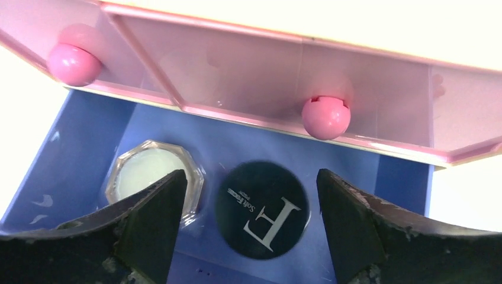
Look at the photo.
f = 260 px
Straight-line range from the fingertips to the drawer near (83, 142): 0.12 metres.
